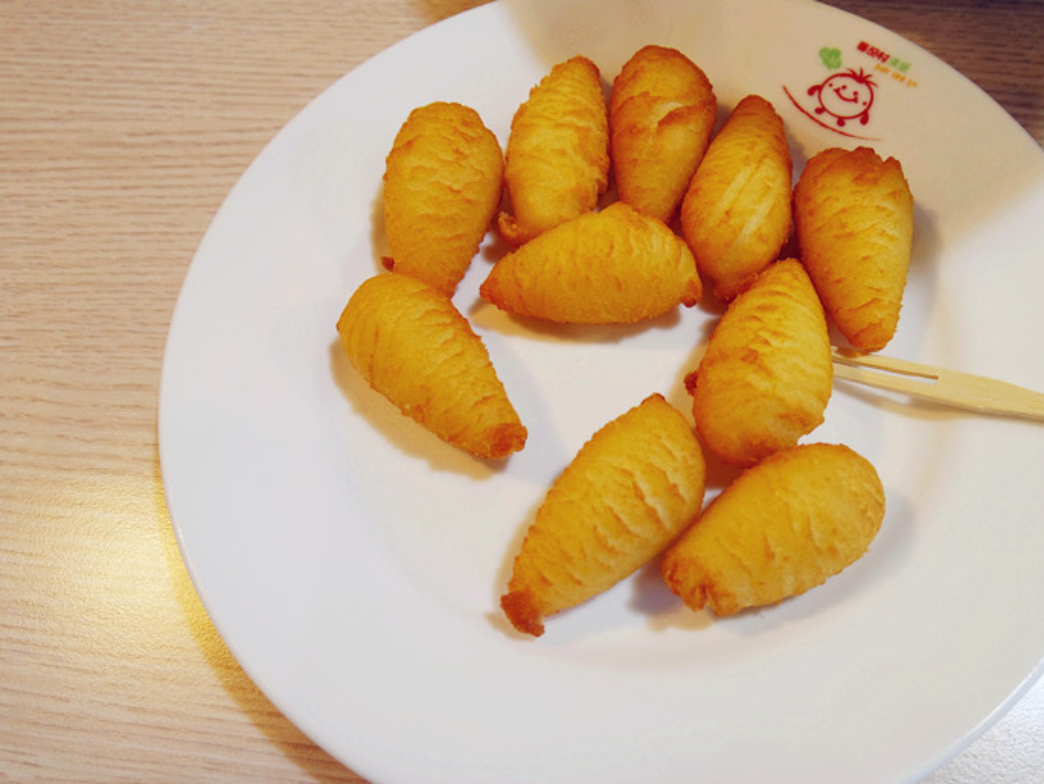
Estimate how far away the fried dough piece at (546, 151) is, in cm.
24.7
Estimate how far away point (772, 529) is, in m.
0.18
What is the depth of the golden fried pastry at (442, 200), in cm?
24.5
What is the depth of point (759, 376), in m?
0.20
